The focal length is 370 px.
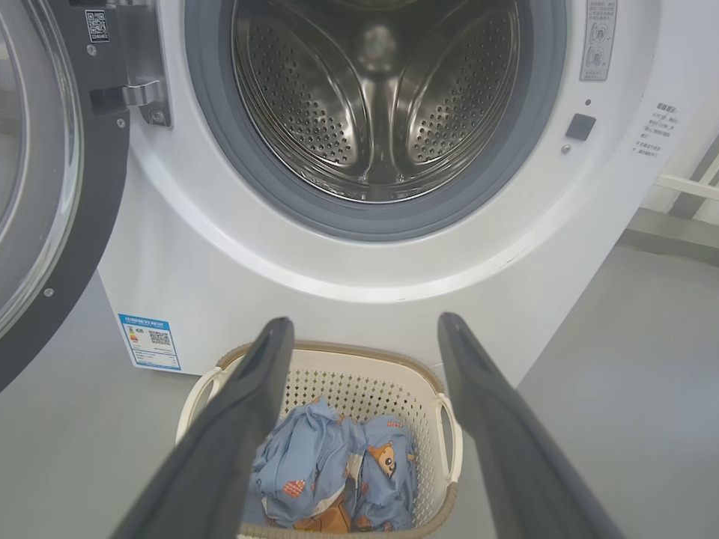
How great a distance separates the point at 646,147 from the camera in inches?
12.63

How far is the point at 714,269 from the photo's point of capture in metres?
1.200

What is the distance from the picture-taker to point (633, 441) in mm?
601

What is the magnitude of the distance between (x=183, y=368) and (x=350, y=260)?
30.5 cm

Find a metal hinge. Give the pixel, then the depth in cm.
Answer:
(138, 98), 30.5 cm

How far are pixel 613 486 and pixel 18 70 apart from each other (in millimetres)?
813

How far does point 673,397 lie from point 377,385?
0.632 metres

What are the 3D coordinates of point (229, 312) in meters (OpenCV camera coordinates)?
(-0.162, 0.055, 0.469)

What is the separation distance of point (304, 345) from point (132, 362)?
0.262 metres

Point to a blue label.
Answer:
[151, 341]

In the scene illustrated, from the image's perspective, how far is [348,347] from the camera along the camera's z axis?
0.494 meters

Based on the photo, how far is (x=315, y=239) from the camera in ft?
1.379

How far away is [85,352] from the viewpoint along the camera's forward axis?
574 millimetres

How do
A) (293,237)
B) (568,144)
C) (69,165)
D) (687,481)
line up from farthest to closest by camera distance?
(687,481), (293,237), (568,144), (69,165)

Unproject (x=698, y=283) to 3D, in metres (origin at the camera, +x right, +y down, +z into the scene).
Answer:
(1.069, 0.045, 1.097)

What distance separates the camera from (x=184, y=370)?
545 mm

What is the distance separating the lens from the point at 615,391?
0.682 meters

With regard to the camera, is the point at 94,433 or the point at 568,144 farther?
the point at 94,433

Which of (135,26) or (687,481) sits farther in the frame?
(687,481)
